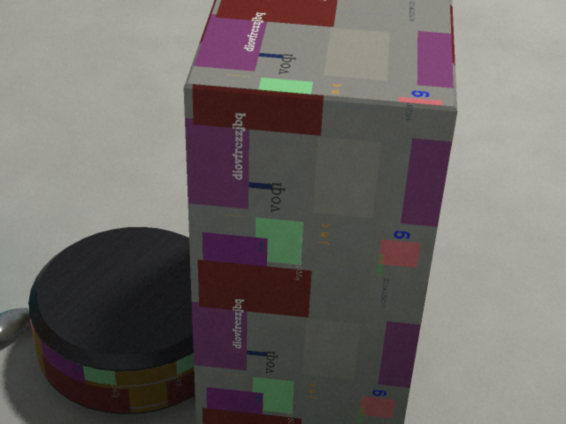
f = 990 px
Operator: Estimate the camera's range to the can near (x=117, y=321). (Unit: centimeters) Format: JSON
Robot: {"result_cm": 39.9}
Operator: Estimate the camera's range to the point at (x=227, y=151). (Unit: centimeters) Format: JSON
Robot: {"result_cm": 23.6}
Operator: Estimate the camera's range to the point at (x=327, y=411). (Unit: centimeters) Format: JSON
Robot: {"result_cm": 29.2}
